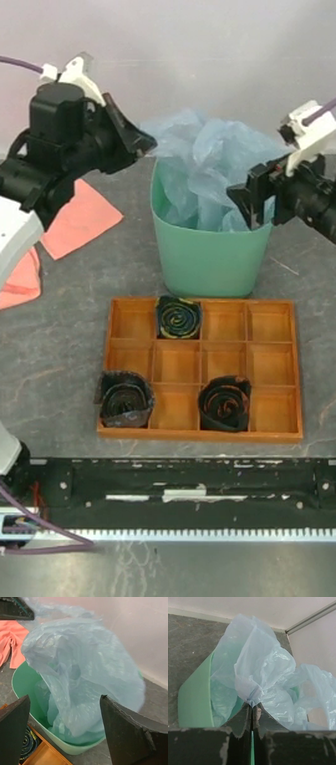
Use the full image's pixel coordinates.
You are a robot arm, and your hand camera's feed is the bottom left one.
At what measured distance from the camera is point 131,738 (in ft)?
0.27

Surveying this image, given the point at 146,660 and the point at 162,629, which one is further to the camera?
the point at 146,660

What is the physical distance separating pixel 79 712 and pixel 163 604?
1.329 feet

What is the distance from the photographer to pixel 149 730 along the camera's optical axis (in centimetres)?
6.7

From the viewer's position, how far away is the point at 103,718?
140mm

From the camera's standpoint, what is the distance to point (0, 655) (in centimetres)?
58.6

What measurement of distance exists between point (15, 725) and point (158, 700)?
56.9cm

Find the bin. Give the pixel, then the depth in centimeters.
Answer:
(23,685), 29.7 centimeters

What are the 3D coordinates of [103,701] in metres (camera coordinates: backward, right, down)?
(-0.141, 0.017, 0.019)

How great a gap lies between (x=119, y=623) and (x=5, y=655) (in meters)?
0.47

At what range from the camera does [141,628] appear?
1.743 ft

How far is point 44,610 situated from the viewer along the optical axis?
233 mm

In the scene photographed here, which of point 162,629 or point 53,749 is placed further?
point 162,629

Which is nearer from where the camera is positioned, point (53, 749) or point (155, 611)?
point (53, 749)

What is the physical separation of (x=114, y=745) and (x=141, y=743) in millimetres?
43

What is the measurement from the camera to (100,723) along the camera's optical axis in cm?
24.5

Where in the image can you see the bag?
(83, 667)

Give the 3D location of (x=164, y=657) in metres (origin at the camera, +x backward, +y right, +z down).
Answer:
(-0.556, 0.274, -0.083)

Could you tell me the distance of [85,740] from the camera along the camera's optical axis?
255 millimetres
